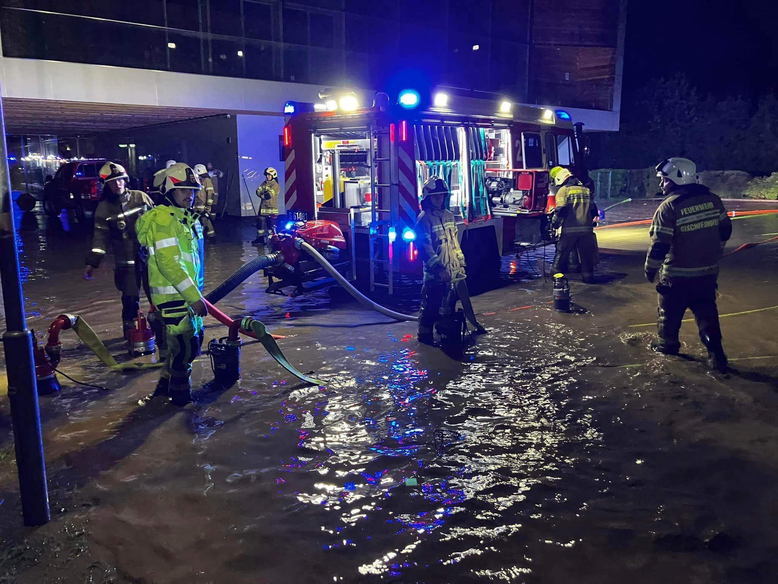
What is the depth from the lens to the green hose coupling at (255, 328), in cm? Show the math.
Edge pixels: (240, 321), (270, 335)
Real size parallel to the image plane ≈ 27.0 cm
Size in pixels = √((270 − 240)² + (335 − 321)²) = 33 px
Focal length ≈ 630 px
Distance = focal length × real size / size in pixels = 630 × 27.0 / 33 = 515.5 cm
